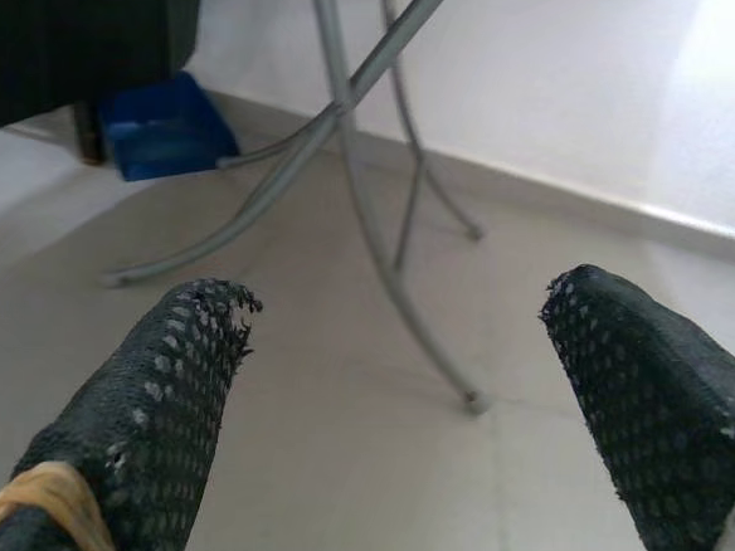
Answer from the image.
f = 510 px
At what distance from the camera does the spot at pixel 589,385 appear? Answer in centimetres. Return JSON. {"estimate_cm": 8.4}
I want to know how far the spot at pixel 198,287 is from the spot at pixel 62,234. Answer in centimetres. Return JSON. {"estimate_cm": 84.5}
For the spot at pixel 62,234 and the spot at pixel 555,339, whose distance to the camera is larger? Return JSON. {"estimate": "spot at pixel 62,234"}
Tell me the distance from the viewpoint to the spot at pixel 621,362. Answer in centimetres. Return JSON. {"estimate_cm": 7.6}
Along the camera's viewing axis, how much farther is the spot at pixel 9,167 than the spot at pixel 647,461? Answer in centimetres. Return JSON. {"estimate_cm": 80.8}
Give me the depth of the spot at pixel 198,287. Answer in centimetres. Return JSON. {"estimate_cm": 8.7}
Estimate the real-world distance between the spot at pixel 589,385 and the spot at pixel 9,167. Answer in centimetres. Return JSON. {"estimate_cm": 105.5}
